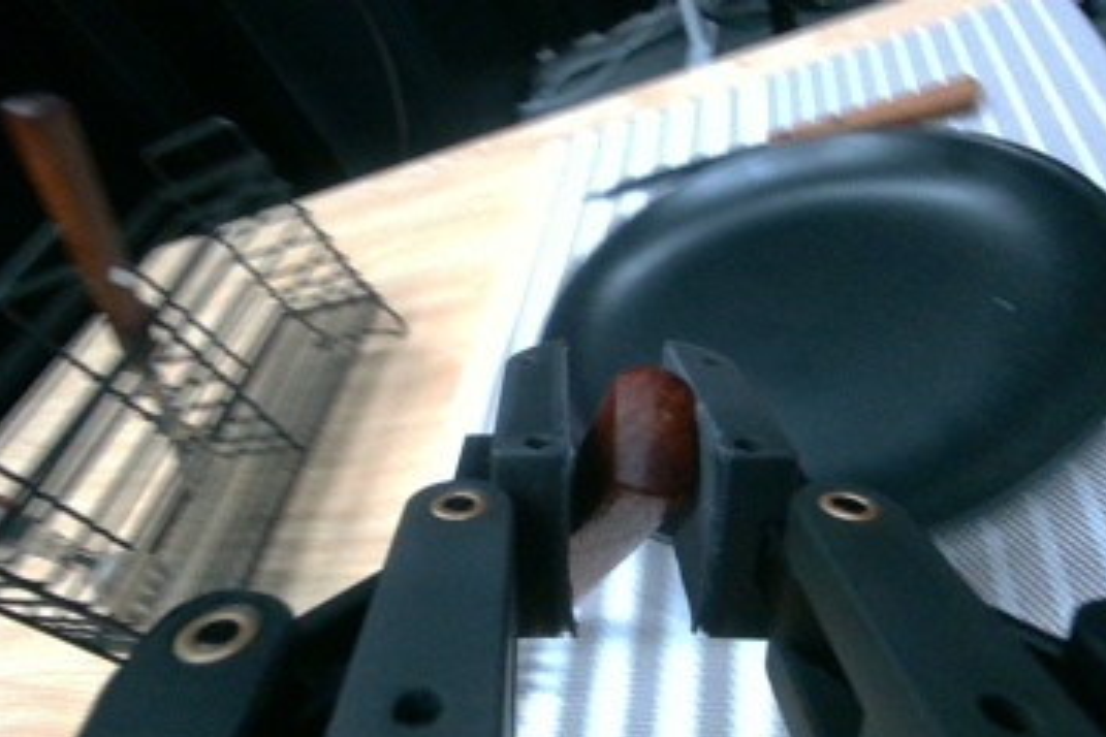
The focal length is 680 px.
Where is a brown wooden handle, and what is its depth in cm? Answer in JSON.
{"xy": [38, 119], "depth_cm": 20.0}
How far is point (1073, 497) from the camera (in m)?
0.193
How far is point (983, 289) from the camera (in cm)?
24.0
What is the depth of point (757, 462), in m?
0.075
